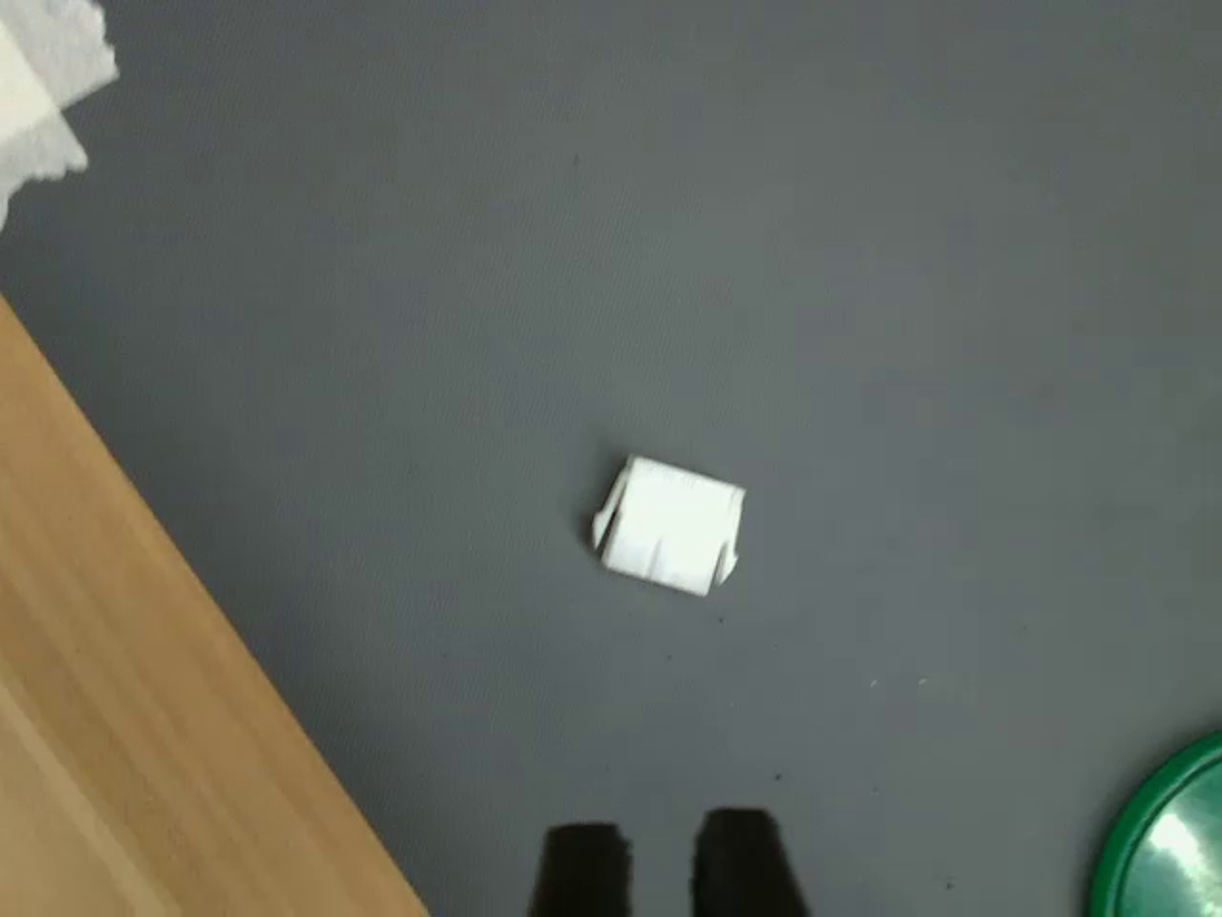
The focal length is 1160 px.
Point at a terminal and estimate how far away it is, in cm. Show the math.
Location: (667, 526)
Endpoints: (601, 506), (735, 545)
Span in the image = sqrt((735 - 601)**2 + (545 - 506)**2) = 140 px
Real span ~ 3.0 cm
Depth = focal length * real span / span in the image = 1160 * 3.0 / 140 = 24.9 cm
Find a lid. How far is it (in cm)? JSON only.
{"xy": [1175, 851], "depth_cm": 27.7}
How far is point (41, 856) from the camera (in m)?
0.239
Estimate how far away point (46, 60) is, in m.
0.234
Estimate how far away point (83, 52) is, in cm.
23.5
